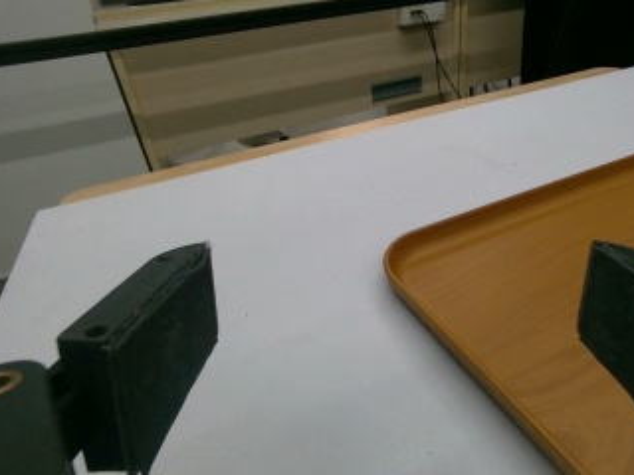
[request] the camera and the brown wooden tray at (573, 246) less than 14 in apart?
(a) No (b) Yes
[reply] b
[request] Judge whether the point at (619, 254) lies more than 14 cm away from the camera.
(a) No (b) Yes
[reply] a
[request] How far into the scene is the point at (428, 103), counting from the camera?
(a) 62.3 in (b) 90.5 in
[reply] a
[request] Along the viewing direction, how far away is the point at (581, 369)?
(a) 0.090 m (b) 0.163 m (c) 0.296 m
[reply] b
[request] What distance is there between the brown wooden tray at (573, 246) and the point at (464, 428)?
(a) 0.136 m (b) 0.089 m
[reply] a
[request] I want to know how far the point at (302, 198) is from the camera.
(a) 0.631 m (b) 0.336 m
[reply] b
